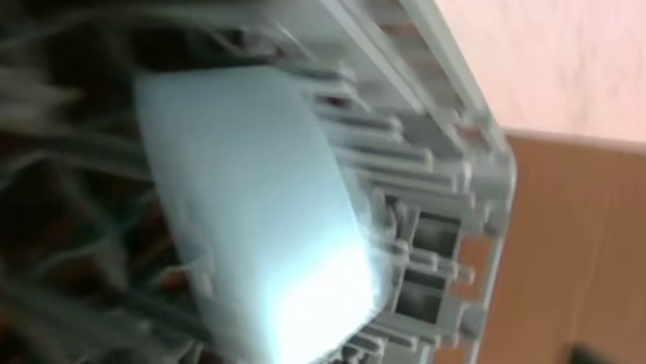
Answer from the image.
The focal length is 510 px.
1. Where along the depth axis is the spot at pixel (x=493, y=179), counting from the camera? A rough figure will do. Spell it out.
Forty-six centimetres.
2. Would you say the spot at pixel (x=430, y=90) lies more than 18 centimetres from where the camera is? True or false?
True.
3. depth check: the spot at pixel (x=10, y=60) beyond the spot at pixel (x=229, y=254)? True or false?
True.
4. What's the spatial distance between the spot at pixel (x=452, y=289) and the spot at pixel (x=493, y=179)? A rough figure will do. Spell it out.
Eleven centimetres.
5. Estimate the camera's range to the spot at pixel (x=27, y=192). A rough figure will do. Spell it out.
Nineteen centimetres.
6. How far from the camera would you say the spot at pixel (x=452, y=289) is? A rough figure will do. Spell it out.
Forty-six centimetres.
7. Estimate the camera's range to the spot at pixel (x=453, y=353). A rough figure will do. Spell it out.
Forty-five centimetres.
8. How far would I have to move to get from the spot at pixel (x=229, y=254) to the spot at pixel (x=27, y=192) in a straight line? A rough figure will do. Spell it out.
Ten centimetres.
